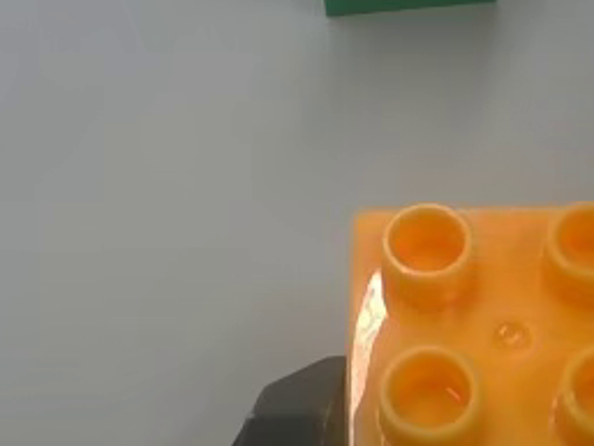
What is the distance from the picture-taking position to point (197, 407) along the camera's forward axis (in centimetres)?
11.3

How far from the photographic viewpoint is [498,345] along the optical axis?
0.082 metres

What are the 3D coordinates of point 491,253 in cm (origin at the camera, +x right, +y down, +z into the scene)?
(1.9, 0.3, 8.8)

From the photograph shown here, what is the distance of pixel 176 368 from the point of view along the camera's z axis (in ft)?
0.387

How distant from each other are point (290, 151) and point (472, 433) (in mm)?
74

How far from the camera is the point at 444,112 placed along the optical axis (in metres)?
0.143

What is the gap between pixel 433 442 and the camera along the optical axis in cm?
7.4

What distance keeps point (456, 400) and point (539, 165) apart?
0.210 feet

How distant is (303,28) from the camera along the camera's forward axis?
158 millimetres

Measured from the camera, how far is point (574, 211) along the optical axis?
0.085 metres

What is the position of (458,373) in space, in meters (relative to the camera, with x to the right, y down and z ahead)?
(0.014, 0.013, 0.077)

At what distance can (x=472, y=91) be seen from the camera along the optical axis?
0.145 m

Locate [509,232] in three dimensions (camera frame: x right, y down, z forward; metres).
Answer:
(0.021, 0.001, 0.089)

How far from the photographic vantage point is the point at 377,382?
0.082 m
